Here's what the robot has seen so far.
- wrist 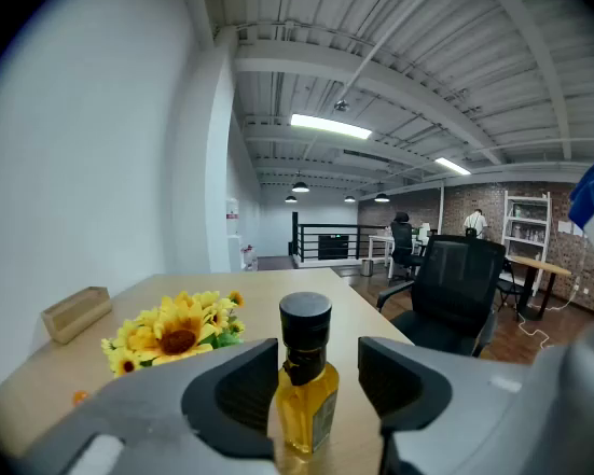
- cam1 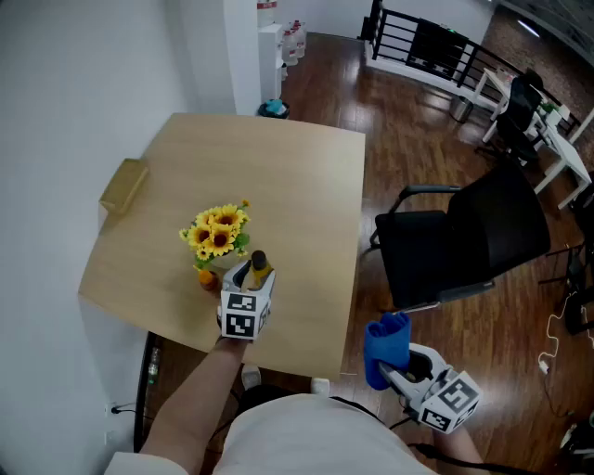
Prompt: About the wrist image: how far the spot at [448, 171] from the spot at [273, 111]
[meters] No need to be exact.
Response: Looks like 4.8 m.

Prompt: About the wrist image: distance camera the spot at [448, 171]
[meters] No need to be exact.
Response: 3.4 m from the camera.

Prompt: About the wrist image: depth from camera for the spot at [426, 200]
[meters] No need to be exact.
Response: The depth is 4.3 m.

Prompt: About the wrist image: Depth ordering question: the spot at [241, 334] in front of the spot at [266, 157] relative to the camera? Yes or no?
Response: yes

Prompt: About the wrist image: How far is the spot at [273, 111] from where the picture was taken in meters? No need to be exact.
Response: Estimated at 2.6 m.

